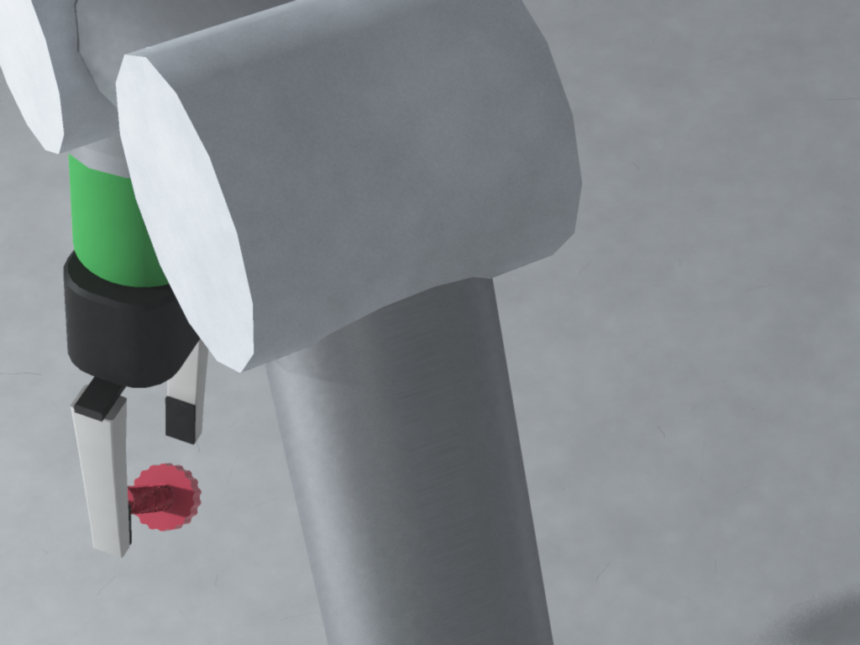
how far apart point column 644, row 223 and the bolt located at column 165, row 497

~694 millimeters

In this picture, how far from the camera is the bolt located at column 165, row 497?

~1200 millimeters

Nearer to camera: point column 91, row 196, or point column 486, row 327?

Point column 486, row 327

